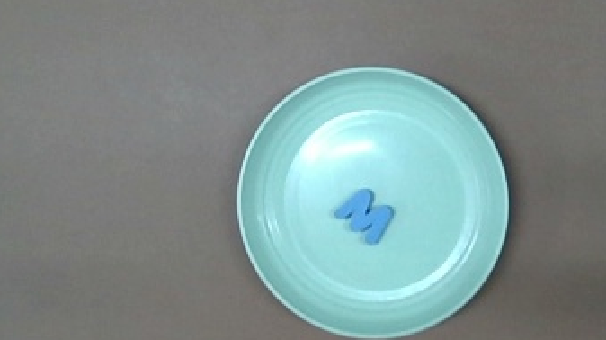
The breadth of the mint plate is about 20.0 cm.
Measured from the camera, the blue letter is 52.7 cm away.
